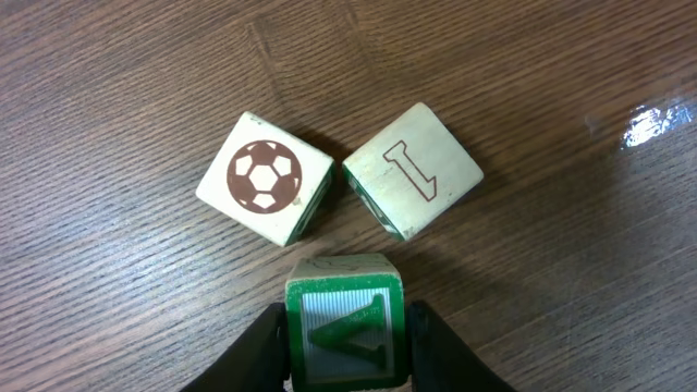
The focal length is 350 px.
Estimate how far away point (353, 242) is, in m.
0.131
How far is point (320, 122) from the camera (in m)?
0.135
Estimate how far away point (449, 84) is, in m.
0.135
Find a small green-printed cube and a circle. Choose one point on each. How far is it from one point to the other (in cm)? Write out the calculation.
Small green-printed cube: pixel (412, 170), depth ≈ 10.2 cm
Circle: pixel (265, 172), depth ≈ 10.2 cm
Difference across the image ≈ 4.2 cm
Depth difference = 10.2 - 10.2 = 0.0 cm
Straight-line distance = √(difference across the image² + depth difference²) = √(4.2² + 0.0²) = 4.2 cm
